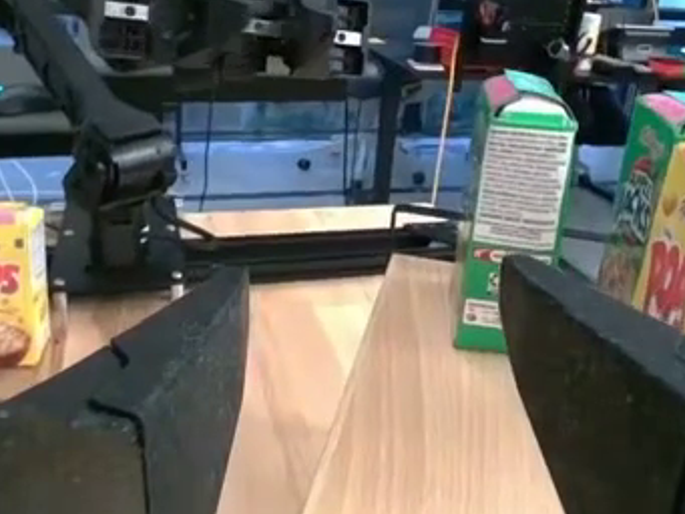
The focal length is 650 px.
Does the boxes near column 517, row 209 appear on the left or right relative to the tool tip?
[A] right
[B] left
[A] right
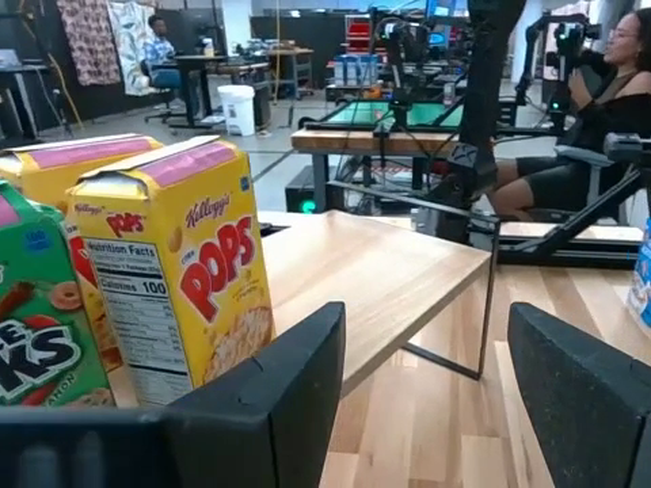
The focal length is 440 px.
Does the yellow box near column 174, row 271 appear on the left or right relative to the tool tip?
[A] left
[B] right
[A] left
